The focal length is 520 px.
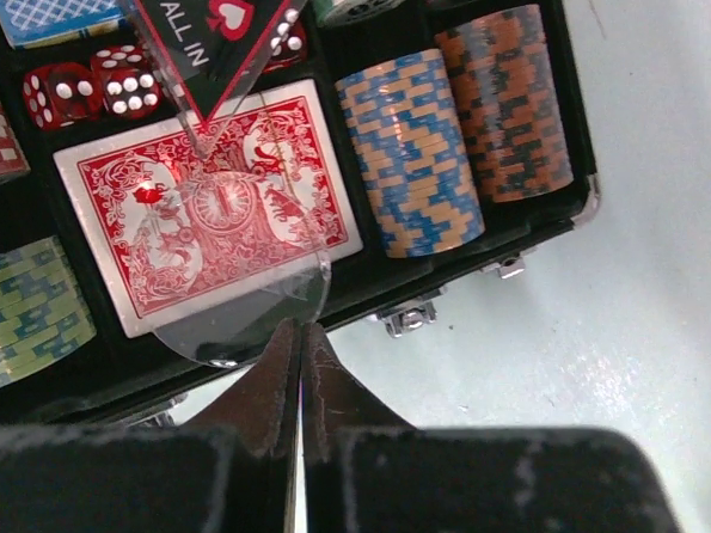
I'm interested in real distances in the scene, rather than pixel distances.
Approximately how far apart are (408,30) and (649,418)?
10.18 inches

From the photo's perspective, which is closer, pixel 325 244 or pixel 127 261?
pixel 127 261

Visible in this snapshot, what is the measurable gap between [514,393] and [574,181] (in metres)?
0.11

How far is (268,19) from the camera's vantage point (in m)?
0.16

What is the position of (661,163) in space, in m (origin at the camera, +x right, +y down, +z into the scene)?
(0.162, -0.055, 0.288)

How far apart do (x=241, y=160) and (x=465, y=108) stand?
0.09 meters

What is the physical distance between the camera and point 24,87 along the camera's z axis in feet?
0.49

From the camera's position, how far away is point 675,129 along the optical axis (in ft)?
0.95

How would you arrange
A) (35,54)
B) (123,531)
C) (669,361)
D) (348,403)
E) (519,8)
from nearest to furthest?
(123,531) → (348,403) → (35,54) → (519,8) → (669,361)

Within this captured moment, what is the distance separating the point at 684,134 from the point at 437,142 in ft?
0.62

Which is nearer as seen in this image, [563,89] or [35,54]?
[35,54]

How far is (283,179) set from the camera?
181mm

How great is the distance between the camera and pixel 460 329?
0.829ft

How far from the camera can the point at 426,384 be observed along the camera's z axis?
0.818 feet

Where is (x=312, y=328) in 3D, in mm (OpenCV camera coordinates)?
(-11, 16, 131)

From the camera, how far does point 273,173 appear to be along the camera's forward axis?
0.588 ft

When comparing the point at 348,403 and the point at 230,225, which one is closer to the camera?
the point at 348,403

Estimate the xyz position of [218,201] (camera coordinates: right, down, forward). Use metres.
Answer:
(-0.047, -0.022, 0.170)

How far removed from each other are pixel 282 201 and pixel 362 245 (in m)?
0.04

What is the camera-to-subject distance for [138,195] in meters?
0.16

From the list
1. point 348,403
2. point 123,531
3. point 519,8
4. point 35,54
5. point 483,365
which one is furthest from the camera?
point 483,365

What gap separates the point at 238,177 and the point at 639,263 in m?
0.23

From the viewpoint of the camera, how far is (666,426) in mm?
317
